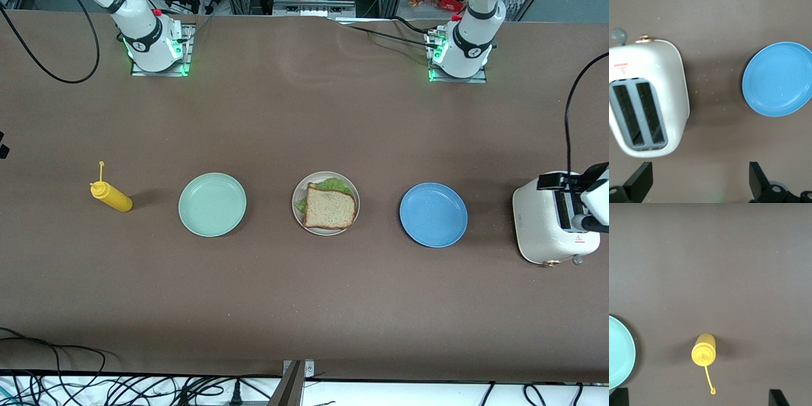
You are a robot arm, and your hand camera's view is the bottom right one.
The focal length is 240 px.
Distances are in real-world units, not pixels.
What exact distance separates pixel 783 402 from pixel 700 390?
1.709 feet

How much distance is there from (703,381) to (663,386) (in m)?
0.103

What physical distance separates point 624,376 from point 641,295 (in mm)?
207

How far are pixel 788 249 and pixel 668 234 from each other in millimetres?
301

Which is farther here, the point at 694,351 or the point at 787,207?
the point at 787,207

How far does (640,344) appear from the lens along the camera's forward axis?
0.614m

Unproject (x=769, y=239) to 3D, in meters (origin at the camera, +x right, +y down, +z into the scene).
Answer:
(0.146, -0.163, 0.594)

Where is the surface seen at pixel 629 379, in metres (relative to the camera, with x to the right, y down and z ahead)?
(-0.211, 0.194, 0.619)

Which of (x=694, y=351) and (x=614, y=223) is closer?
(x=694, y=351)

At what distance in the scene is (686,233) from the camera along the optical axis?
0.599 m

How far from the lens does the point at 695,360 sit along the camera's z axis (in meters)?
0.462

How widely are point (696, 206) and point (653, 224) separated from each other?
11.6 centimetres

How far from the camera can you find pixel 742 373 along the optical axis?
23.98 inches

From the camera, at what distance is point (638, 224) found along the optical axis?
60.1cm

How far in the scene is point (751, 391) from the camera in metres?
0.610

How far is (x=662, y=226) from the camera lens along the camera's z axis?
23.60 inches

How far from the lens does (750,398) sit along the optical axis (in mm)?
611

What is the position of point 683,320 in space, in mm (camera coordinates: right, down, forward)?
(-67, 41, 608)

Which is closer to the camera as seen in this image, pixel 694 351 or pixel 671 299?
pixel 694 351

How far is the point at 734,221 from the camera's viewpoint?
0.594 meters

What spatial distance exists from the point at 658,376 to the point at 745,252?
15.16 inches
